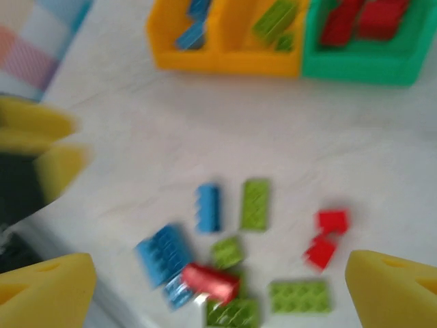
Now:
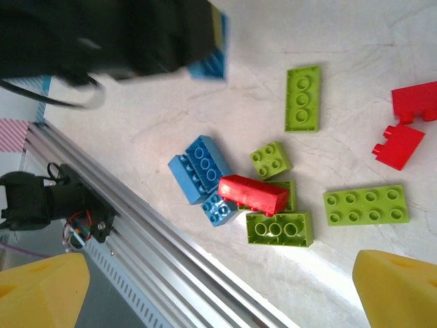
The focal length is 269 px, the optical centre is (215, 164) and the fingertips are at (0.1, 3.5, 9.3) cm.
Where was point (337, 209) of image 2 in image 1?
[279, 299]
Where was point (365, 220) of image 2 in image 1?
[300, 309]
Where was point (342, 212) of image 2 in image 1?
[283, 302]
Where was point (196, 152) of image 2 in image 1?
[163, 239]
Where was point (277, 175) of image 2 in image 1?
[232, 265]
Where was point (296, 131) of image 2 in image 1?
[248, 230]
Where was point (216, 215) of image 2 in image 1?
[178, 298]
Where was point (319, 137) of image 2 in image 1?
[265, 236]
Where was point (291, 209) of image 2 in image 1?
[242, 296]
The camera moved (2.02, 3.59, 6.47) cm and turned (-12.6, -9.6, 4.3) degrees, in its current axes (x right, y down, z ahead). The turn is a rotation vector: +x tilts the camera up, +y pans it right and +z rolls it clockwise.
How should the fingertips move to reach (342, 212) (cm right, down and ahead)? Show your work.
In image 1: (283, 302)
Lens distortion: small
Without the rotation = (283, 302) rotated by (12.6, 9.6, -4.3) degrees = (334, 233)
Shift in y = 233 - 212 = 21 px
Pixels from centre = 233 - 164 = 69 px
Depth = (focal length · move down - pixels from centre · move ahead) / shift = (269 · 3.59 - 69 · 6.47) / 21 = (965.71 - 446.43) / 21 = 519.28 / 21 = 24.7 cm
Right of the camera = (x - centre x) · depth / focal length = (342 - 215) · 24.7 / 269 = 11.7 cm
Down from the camera = (y - centre y) · depth / focal length = (212 - 164) · 24.7 / 269 = 4.4 cm
Offset = (right, down, depth) - fingertips = (11.7, 4.4, 24.7) - (0.1, 3.5, 9.3) = (11.6, 0.9, 15.4) cm
Between the fingers? no
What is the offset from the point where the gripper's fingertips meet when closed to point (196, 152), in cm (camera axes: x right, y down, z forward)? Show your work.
In image 1: (163, 239)
Lens distortion: small
Without the rotation = (163, 239) rotated by (12.6, 9.6, -4.3) degrees = (213, 179)
Shift in y = 179 - 152 = 27 px
Pixels from centre = 179 - 164 = 15 px
Depth = (focal length · move down - pixels from centre · move ahead) / shift = (269 · 3.59 - 15 · 6.47) / 27 = (965.71 - 97.05) / 27 = 868.66 / 27 = 32.2 cm
Right of the camera = (x - centre x) · depth / focal length = (196 - 215) · 32.2 / 269 = -2.3 cm
Down from the camera = (y - centre y) · depth / focal length = (152 - 164) · 32.2 / 269 = -1.4 cm
Offset = (right, down, depth) - fingertips = (-2.3, -1.4, 32.2) - (0.1, 3.5, 9.3) = (-2.4, -4.9, 22.9) cm
Between the fingers? no
